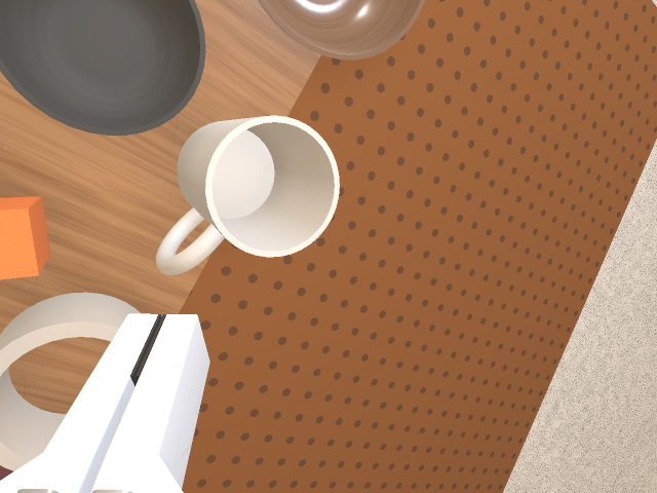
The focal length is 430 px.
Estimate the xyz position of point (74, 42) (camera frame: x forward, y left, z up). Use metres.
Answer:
(0.233, 0.139, 0.112)

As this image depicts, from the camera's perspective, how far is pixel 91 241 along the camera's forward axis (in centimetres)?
26.3

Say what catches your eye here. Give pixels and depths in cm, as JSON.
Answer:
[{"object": "bowl", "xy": [104, 60], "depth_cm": 24.1}, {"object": "mug", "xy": [252, 190], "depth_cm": 29.6}, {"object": "block", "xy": [23, 237], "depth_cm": 20.7}]

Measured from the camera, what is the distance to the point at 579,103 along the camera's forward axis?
430 millimetres

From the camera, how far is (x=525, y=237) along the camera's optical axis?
0.441 metres

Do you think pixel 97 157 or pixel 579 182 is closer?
pixel 97 157

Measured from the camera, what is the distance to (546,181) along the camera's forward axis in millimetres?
435

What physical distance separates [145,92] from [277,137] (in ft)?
0.268

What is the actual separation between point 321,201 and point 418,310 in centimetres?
20.6

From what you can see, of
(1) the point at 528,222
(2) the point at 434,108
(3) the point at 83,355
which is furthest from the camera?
(1) the point at 528,222

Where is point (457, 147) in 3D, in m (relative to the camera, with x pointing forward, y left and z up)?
(0.374, -0.113, 0.087)

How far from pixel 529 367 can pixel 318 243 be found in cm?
32.4

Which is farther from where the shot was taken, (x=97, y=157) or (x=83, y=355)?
(x=83, y=355)

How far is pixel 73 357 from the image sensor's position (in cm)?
27.4

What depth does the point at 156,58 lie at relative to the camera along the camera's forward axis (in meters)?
0.252

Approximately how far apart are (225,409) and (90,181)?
193 millimetres

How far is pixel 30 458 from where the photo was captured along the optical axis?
0.761 feet

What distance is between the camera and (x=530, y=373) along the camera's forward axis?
0.500m
